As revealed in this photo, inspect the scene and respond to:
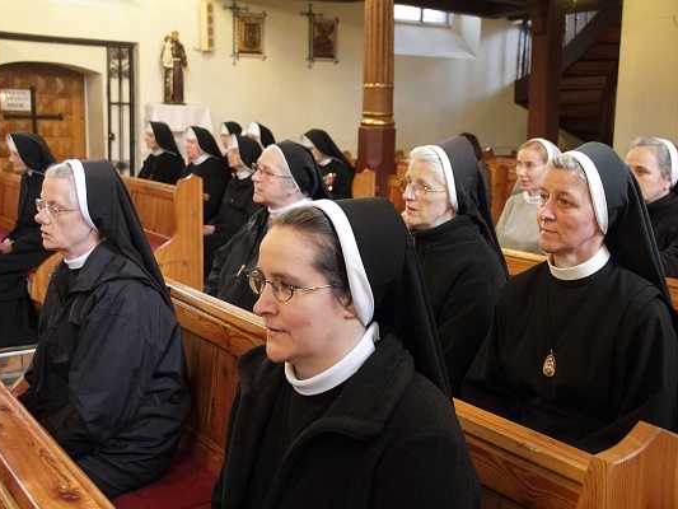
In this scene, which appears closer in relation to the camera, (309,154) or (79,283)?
(79,283)

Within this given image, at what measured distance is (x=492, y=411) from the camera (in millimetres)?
2672

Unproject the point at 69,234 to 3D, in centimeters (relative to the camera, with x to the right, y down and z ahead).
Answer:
(-96, -7, 284)

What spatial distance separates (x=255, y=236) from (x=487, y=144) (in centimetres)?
1180

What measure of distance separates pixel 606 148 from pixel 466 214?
789 millimetres

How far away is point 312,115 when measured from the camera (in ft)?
44.2

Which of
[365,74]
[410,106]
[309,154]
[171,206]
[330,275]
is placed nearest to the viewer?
[330,275]

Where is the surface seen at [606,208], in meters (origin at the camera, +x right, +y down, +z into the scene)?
(0.84, -0.15, 2.48)

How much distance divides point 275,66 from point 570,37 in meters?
5.34

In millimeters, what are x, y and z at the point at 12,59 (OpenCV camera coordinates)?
(-4398, -2627, 10702)

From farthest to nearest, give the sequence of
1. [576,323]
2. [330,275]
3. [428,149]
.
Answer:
[428,149], [576,323], [330,275]

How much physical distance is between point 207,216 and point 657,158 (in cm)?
498

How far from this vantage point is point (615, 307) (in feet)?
7.94

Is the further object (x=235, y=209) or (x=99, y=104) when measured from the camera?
(x=99, y=104)

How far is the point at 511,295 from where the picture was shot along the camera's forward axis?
2764mm

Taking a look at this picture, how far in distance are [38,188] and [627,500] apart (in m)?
5.85

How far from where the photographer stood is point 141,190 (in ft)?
23.2

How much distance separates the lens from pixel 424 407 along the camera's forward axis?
1.57 meters

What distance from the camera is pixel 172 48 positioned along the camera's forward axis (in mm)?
11679

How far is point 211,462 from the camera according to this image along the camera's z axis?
2.87 m

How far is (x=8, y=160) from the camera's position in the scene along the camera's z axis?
35.7ft

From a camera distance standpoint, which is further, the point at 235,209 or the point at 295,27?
the point at 295,27

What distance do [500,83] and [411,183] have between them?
1272cm
